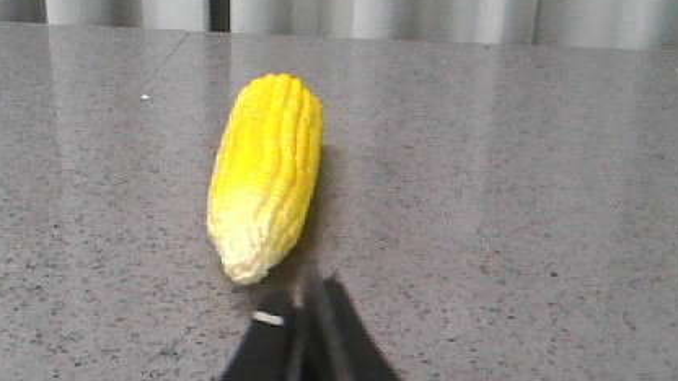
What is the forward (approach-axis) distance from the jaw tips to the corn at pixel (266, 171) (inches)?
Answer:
8.4
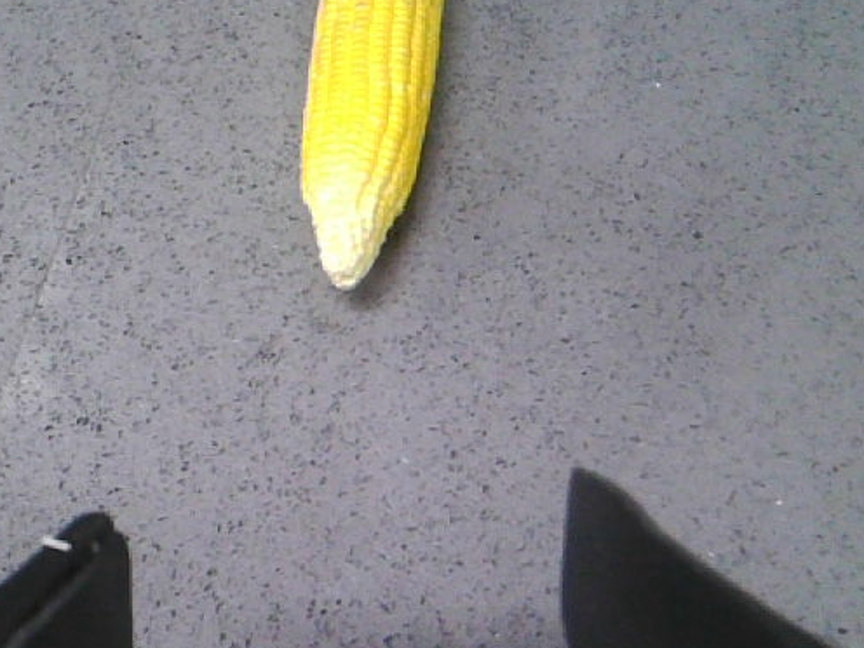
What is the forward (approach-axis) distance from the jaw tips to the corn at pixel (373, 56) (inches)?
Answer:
8.9
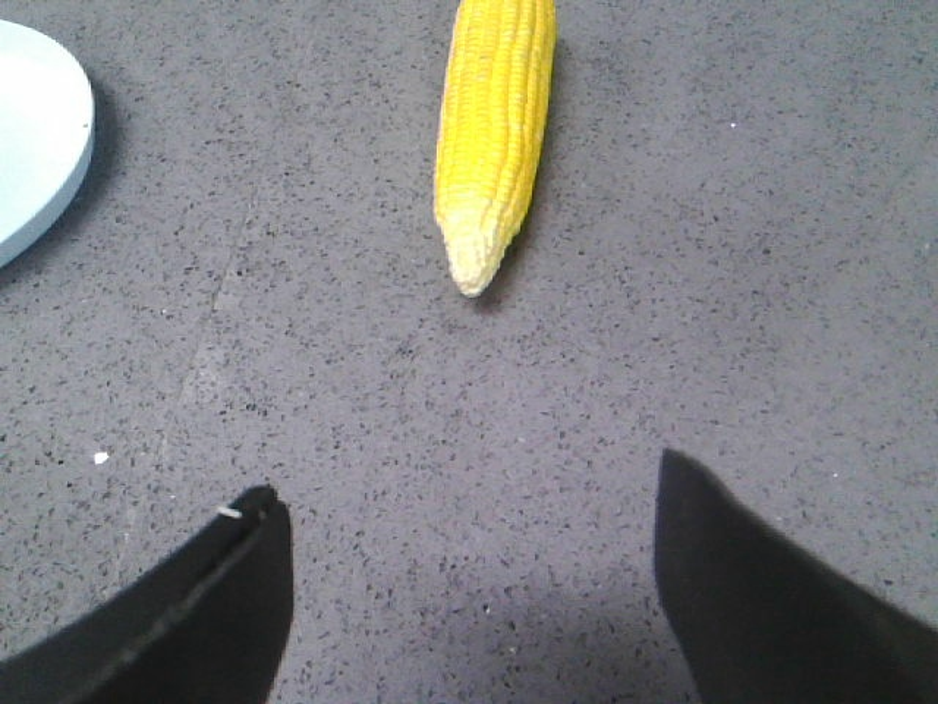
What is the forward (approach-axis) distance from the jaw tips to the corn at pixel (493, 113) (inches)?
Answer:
8.8
